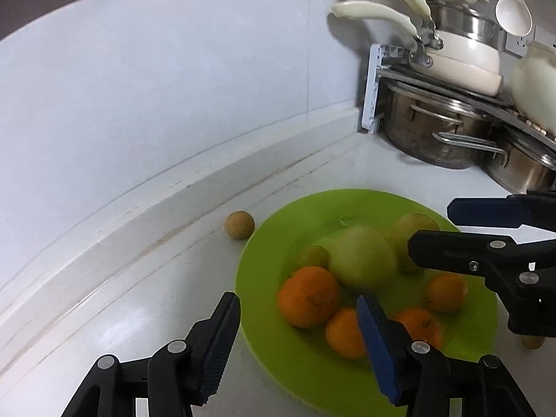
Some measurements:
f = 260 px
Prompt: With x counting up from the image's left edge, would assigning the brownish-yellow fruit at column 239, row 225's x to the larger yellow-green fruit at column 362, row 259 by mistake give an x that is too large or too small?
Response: too small

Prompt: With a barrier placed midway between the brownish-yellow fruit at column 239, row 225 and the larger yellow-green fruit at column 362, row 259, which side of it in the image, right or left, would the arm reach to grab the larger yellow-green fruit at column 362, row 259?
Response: right

